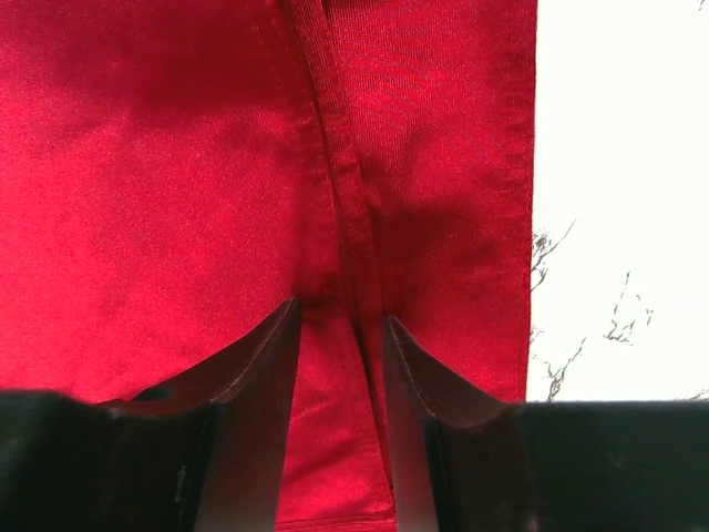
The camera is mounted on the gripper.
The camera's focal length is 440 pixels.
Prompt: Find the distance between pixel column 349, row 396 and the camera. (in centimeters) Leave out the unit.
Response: 16.7

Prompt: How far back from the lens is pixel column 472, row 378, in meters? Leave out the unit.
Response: 0.162

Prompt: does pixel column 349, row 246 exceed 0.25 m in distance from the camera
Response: nope

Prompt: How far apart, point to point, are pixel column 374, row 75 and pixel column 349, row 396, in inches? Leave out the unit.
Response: 4.4

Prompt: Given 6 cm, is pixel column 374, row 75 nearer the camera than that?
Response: nope

